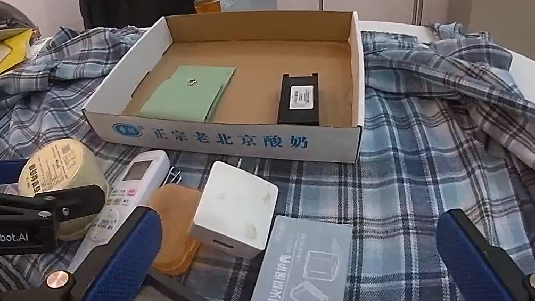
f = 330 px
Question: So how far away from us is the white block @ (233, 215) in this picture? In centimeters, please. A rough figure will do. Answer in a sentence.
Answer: The range from the camera to the white block @ (233, 215) is 18 cm.

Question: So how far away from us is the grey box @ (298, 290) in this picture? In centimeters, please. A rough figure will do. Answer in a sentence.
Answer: The range from the camera to the grey box @ (298, 290) is 15 cm.

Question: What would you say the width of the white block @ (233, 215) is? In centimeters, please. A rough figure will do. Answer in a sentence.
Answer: The true width of the white block @ (233, 215) is 4 cm.

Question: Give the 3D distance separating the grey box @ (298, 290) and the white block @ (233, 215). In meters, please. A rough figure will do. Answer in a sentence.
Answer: Taking depth into account, the grey box @ (298, 290) and the white block @ (233, 215) are 0.06 m apart.

